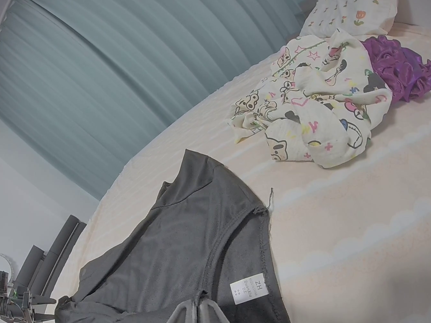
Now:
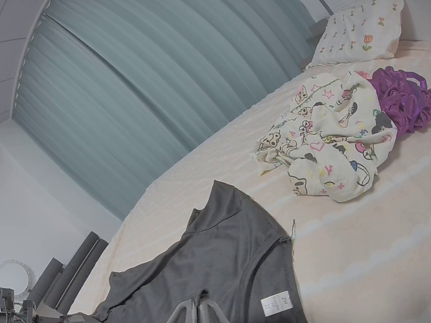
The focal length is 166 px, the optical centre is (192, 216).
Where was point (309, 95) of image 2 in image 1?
[292, 57]
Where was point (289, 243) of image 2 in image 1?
[266, 216]
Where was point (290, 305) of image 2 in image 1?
[265, 291]
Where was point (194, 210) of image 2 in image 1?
[164, 183]
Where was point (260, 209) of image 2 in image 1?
[234, 178]
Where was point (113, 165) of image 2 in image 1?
[89, 144]
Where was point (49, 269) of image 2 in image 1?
[31, 257]
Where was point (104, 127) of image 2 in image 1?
[79, 104]
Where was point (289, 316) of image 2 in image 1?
[265, 305]
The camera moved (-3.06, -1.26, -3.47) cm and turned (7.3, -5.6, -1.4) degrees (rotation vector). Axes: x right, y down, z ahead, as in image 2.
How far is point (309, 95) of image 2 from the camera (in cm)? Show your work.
In image 1: (292, 57)
Lens distortion: too large to triangulate
Depth ≈ 26.4 cm
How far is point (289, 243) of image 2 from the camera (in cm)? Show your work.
In image 1: (266, 216)
Lens distortion: too large to triangulate
Depth ≈ 19.9 cm
